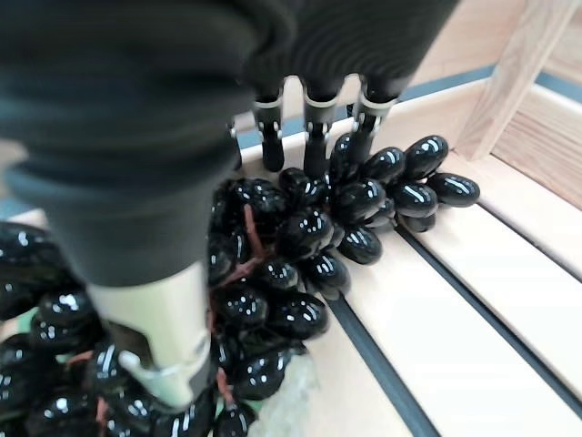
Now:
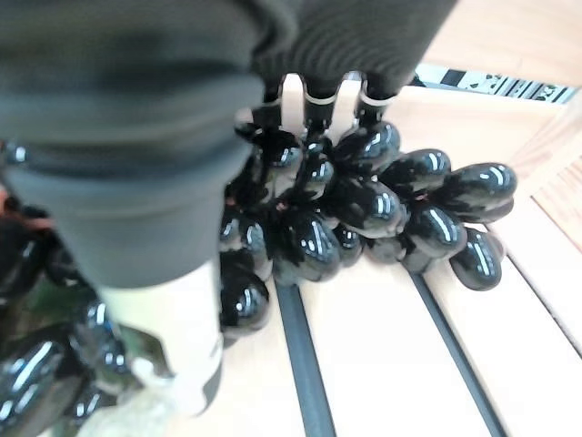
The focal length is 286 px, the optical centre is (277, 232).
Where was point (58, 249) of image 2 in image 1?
hidden
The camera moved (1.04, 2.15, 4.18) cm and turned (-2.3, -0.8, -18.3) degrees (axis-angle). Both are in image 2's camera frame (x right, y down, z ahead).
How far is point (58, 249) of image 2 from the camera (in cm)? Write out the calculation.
Same point in image 1: hidden, so can't triangulate
Depth ≈ 11.0 cm
